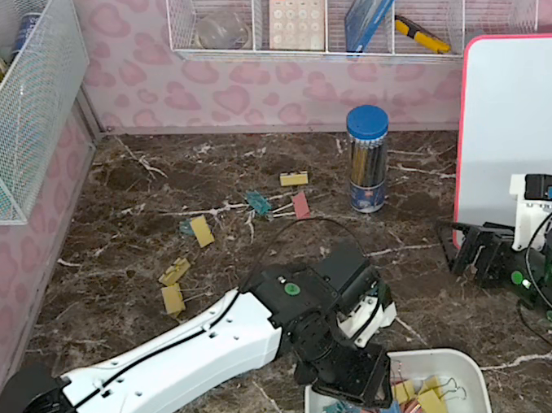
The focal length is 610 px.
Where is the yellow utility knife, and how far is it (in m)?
(430, 40), 0.985 m
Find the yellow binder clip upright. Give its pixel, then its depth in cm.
(200, 226), 104.5 cm
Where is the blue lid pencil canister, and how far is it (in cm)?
(368, 125), 96.6 cm
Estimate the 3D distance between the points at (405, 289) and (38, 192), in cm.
56.8
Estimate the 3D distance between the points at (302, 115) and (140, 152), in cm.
33.1
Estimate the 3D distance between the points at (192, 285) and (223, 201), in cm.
18.3
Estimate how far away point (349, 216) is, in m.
1.092
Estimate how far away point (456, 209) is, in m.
0.954
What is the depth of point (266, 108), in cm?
123.3
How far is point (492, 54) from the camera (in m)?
0.844
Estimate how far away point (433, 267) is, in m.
1.026
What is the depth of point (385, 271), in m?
1.024
